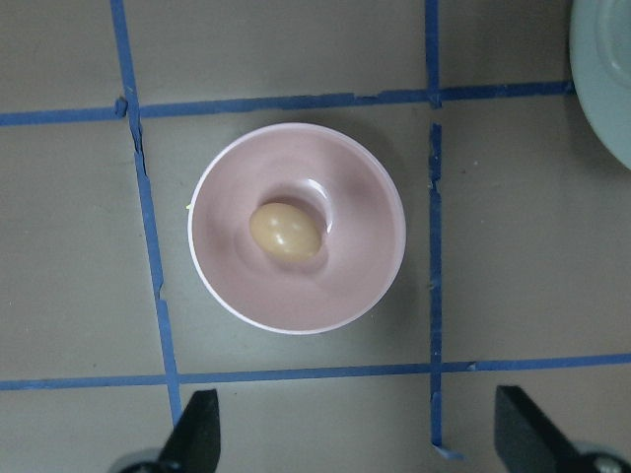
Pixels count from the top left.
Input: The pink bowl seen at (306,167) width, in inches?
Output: 5.8 inches.
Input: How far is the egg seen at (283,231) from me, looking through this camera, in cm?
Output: 34.4 centimeters.
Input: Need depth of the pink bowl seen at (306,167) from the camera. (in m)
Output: 0.358 meters.
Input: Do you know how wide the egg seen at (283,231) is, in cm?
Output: 5.7 centimeters.
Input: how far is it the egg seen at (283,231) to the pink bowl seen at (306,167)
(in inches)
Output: 2.2 inches.
